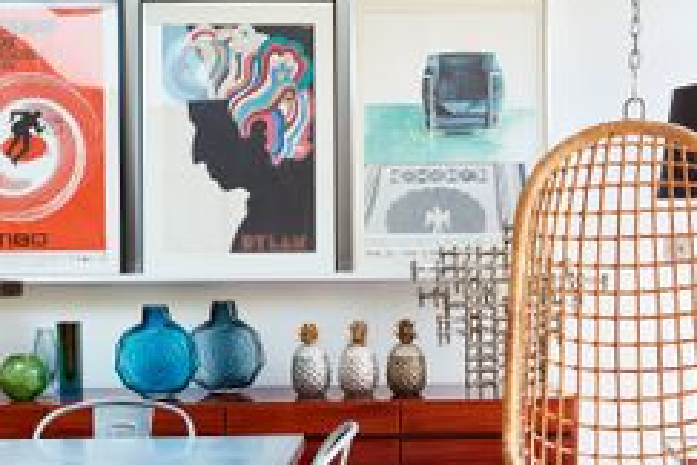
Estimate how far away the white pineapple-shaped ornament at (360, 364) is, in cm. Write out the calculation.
Endpoints: (358, 319), (358, 399)
Real size ≈ 28.1 cm
Size in the image = 399 − 319 = 80 px
Focal length ≈ 1090 px
Distance from the camera = focal length × real size / size in the image = 1090 × 28.1 / 80 = 382.9 cm
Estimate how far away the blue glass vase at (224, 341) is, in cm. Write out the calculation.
Endpoints: (228, 300), (228, 392)
Real size ≈ 32.9 cm
Size in the image = 392 − 300 = 92 px
Distance from the camera = focal length × real size / size in the image = 1090 × 32.9 / 92 = 389.8 cm
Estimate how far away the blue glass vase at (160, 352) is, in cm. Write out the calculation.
Endpoints: (155, 305), (155, 398)
Real size ≈ 32.6 cm
Size in the image = 398 − 305 = 93 px
Distance from the camera = focal length × real size / size in the image = 1090 × 32.6 / 93 = 382.1 cm
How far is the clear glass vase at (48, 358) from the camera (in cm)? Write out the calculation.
Endpoints: (45, 326), (47, 394)
Real size ≈ 24.7 cm
Size in the image = √((47 − 45)² + (394 − 326)²) = 68 px
Distance from the camera = focal length × real size / size in the image = 1090 × 24.7 / 68 = 395.9 cm
